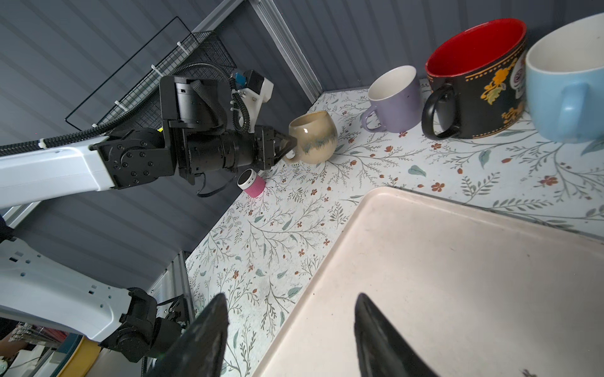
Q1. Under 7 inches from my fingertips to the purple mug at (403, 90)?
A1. No.

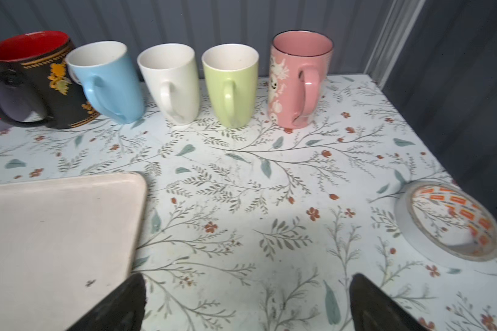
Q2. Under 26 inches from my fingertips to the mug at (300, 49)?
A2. Yes.

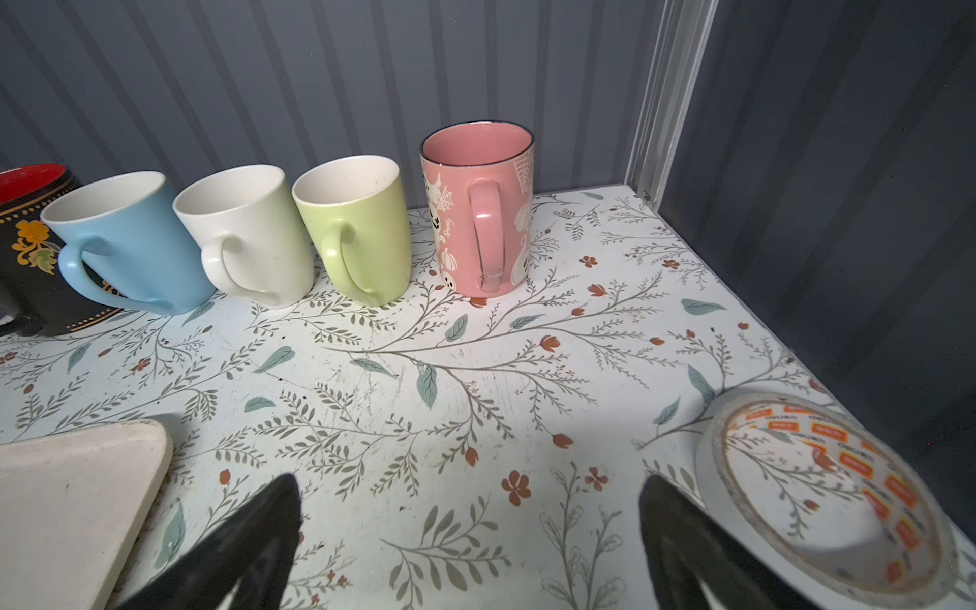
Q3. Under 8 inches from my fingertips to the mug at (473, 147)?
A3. No.

